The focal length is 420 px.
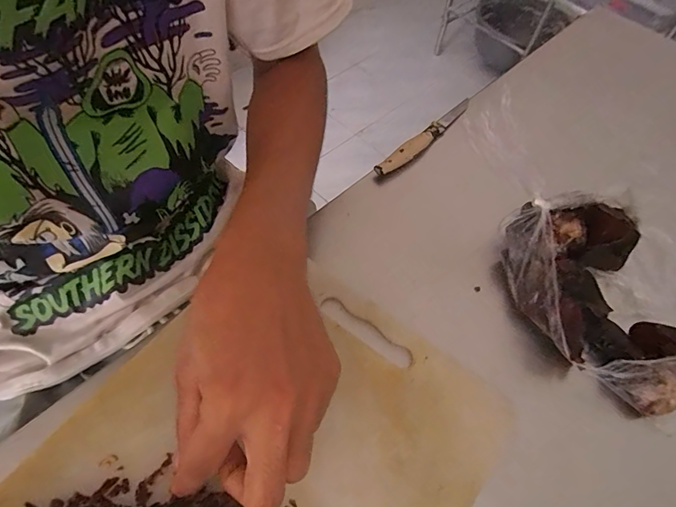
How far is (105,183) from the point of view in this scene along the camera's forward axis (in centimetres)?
31.4

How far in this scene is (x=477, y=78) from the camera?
159.7 cm

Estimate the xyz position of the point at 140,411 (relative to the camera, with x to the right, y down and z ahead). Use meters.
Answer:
(-0.128, 0.103, 0.270)

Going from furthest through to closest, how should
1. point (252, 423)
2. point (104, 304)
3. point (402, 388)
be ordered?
point (104, 304) → point (402, 388) → point (252, 423)

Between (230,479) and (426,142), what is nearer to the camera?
(230,479)

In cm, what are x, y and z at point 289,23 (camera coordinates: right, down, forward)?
(-3.8, -18.1, 32.7)

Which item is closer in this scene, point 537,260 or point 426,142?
point 537,260

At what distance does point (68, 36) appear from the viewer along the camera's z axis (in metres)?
0.23

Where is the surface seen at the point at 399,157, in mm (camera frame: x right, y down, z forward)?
(59, -92, 399)

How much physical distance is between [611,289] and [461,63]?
156.1 centimetres

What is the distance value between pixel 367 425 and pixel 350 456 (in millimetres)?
22

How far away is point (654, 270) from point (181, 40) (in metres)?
0.40

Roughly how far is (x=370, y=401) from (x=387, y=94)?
191.2 centimetres

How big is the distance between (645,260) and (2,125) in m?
0.47

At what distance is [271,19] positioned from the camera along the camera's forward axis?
31.3 cm

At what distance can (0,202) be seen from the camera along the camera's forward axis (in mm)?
258

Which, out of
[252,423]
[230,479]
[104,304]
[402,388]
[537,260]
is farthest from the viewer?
[104,304]

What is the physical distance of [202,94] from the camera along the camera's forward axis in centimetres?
34.8

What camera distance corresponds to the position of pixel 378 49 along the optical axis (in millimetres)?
1992

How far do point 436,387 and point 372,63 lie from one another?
6.554 feet

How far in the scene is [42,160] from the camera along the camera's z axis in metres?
0.28

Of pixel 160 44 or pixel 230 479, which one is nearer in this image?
pixel 230 479

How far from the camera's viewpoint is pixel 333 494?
0.25m
